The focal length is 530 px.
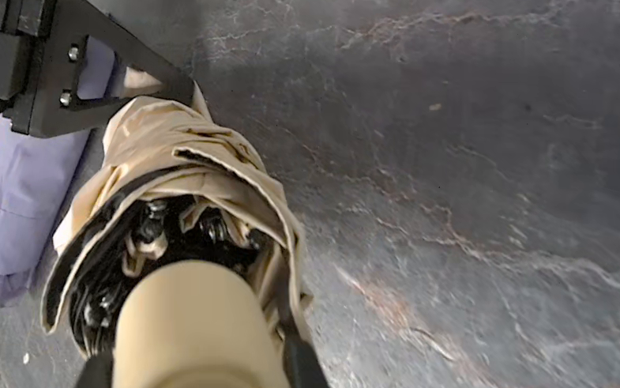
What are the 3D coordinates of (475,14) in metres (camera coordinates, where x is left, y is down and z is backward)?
(-0.055, -0.059, -0.193)

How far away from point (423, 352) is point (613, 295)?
0.056m

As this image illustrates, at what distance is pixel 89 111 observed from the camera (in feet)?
0.804

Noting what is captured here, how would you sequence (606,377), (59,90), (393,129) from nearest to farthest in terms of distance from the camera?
(606,377) → (393,129) → (59,90)

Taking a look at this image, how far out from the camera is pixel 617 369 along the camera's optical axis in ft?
0.545

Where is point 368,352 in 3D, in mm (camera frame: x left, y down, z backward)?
(-18, 50, -208)

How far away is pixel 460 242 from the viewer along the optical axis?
0.627ft

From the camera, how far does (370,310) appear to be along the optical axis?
208 mm

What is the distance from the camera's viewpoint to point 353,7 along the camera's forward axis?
222mm

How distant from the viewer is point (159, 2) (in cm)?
30.9

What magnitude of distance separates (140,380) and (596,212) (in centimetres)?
14.1

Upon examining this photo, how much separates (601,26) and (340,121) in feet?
0.292

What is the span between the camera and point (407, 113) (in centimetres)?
20.5

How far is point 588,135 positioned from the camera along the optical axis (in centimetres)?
17.2

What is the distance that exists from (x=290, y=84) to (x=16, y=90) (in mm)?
125

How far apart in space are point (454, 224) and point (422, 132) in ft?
0.102

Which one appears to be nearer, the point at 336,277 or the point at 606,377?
the point at 606,377

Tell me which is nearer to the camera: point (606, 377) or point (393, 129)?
point (606, 377)

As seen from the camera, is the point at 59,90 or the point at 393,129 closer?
the point at 393,129

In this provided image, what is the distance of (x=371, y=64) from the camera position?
0.705 ft

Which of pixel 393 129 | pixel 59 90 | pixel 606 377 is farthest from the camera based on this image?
pixel 59 90

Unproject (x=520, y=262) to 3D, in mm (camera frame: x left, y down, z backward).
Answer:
(-59, 17, -180)

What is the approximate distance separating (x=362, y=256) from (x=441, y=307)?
32 millimetres
